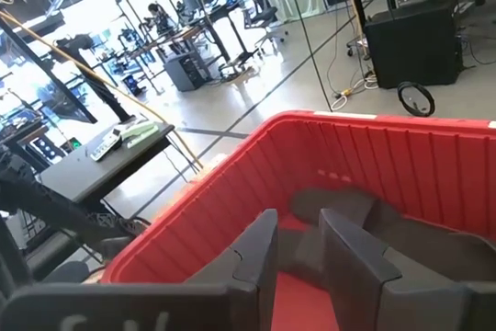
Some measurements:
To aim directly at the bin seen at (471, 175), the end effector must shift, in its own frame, down.
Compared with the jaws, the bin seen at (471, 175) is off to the right.
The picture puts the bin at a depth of 36.9 cm.
